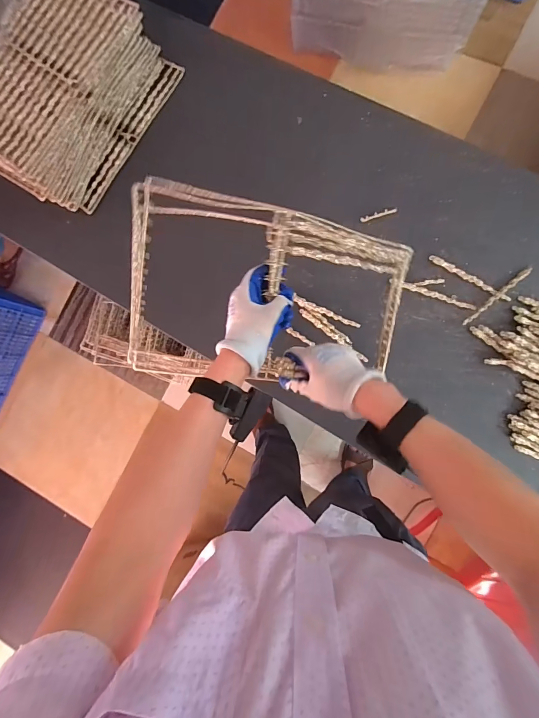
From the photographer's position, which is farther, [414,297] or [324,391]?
[414,297]

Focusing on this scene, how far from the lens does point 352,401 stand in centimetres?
42.2

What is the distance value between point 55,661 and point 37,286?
1667 mm

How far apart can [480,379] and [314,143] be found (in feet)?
1.853

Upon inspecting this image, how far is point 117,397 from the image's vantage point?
4.672 ft

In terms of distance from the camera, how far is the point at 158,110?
2.396 feet

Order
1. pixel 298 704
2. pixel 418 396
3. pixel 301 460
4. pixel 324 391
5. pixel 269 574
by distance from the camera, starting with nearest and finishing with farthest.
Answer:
pixel 298 704 → pixel 269 574 → pixel 324 391 → pixel 418 396 → pixel 301 460

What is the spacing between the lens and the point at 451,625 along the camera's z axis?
9.60 inches

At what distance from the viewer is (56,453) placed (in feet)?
4.962

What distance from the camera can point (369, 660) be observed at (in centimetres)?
21.8

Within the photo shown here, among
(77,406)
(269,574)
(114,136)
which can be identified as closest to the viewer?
(269,574)

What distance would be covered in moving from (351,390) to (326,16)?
1504mm

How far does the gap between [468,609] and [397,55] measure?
1.697m

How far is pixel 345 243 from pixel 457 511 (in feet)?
1.128

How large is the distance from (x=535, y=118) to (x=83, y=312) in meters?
1.912

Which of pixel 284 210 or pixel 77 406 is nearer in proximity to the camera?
pixel 284 210

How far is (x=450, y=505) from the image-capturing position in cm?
36.3

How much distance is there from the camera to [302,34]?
1.328 m

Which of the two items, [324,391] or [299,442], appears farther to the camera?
[299,442]

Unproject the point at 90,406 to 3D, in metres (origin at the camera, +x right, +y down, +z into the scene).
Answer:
(-0.758, 0.201, 1.485)

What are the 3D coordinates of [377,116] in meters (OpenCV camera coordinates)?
(0.209, -0.470, 0.679)

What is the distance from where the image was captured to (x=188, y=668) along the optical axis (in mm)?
208

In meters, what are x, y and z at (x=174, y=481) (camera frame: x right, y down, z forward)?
(-0.095, 0.122, 0.349)
